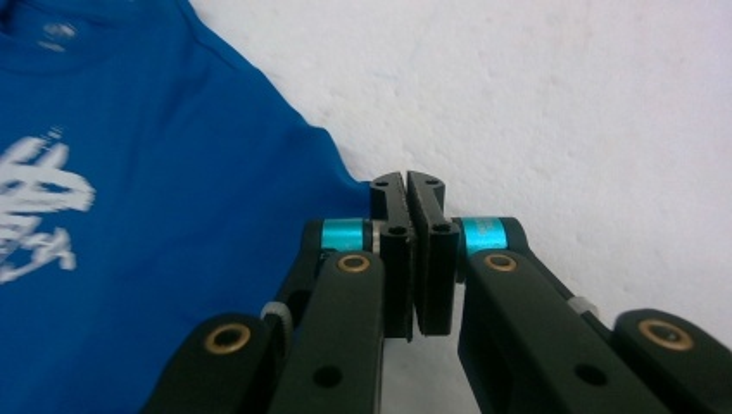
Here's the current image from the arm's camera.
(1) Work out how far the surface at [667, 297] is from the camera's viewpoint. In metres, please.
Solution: ~0.102 metres
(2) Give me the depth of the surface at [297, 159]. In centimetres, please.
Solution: ~13.9 centimetres
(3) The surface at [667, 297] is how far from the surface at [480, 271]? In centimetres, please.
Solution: ~7.1 centimetres
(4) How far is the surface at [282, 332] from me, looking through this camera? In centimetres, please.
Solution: ~6.4 centimetres
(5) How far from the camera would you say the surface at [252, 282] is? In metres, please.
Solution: ~0.119 metres
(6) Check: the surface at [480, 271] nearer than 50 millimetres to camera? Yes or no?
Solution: No
